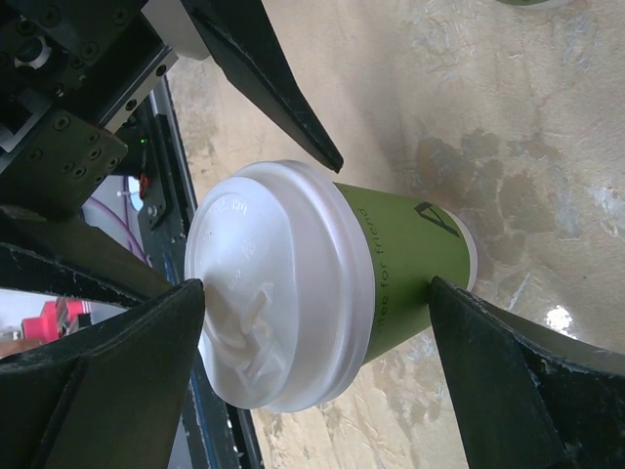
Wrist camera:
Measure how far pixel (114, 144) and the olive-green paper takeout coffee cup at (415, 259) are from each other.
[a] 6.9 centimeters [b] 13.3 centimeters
b
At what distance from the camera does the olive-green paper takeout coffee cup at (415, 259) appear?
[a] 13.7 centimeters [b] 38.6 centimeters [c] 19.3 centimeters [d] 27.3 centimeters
a
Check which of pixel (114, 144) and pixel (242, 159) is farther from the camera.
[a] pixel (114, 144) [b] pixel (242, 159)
b
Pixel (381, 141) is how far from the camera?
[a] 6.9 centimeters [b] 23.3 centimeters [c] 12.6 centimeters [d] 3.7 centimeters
b
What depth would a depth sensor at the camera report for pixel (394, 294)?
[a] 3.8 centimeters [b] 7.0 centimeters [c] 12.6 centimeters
c
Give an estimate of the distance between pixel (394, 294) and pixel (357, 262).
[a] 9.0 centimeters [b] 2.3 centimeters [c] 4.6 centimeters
b
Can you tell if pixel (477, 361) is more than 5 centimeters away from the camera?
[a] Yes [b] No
a
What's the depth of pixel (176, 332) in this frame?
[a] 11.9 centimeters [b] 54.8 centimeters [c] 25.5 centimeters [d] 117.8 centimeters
a
